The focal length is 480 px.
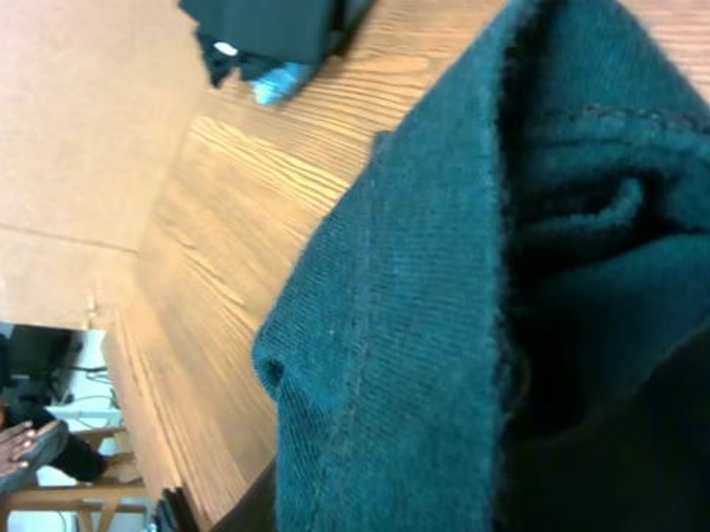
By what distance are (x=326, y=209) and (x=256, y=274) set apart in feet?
0.376

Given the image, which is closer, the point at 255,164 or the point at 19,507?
the point at 255,164

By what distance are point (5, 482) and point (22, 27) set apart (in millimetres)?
1245

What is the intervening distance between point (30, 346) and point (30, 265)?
3.332 meters

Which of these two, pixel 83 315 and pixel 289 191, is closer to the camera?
pixel 289 191

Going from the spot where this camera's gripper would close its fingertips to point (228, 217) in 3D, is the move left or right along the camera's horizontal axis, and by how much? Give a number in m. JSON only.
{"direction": "left", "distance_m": 0.156}

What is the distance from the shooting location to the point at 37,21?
0.621 metres

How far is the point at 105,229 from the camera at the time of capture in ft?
2.519

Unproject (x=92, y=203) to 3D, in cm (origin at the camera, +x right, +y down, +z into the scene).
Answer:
(-40.5, -9.7, 74.2)

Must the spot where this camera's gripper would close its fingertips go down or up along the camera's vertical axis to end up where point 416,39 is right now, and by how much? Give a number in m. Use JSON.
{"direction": "up", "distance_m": 0.235}

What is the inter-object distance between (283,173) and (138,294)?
0.370m

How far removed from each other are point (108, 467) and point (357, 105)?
2010 millimetres

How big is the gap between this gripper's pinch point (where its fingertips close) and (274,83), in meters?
0.496

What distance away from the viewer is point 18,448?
4.402 ft

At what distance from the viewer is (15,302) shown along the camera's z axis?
0.737 metres

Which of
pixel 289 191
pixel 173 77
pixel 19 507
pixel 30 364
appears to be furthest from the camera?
pixel 30 364

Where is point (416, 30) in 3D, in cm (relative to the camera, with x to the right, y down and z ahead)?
(5.5, -21.0, 42.3)

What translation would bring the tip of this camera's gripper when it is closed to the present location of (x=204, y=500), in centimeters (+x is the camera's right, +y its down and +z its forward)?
(-15.1, 19.9, 38.4)

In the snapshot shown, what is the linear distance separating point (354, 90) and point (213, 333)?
0.998 ft

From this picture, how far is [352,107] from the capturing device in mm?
463

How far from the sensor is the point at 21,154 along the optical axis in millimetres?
667

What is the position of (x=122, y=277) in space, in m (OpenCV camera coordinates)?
(-0.392, 0.019, 0.811)

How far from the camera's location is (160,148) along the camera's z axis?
765 millimetres

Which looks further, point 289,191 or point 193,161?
point 193,161

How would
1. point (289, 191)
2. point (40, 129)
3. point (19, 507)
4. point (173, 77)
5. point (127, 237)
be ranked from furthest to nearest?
point (19, 507)
point (127, 237)
point (173, 77)
point (40, 129)
point (289, 191)

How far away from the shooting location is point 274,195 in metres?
0.526

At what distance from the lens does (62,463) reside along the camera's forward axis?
1757 mm
